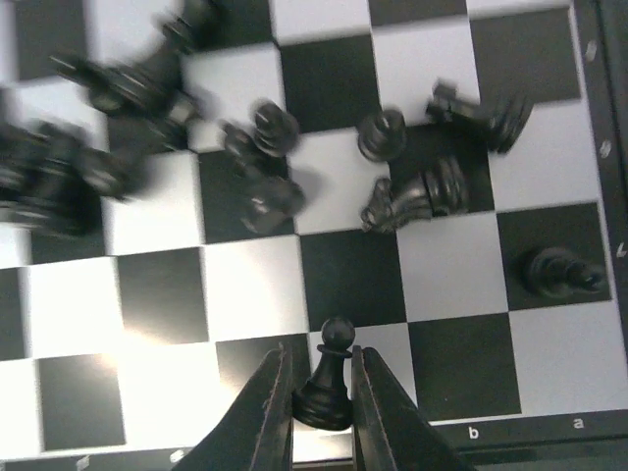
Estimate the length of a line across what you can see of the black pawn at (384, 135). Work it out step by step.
True span ~ 1.4 cm
Opposite edges: (358, 135), (405, 135)
Apparent span = 405 - 358 = 47 px
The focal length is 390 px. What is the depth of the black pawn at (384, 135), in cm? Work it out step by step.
Depth = focal length * true span / apparent span = 390 * 1.4 / 47 = 11.6 cm
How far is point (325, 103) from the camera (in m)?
0.126
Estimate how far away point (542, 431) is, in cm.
11.7
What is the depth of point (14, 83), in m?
0.134
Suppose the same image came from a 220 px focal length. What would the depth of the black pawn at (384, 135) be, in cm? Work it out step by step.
Depth = focal length * true span / apparent span = 220 * 1.4 / 47 = 6.6 cm
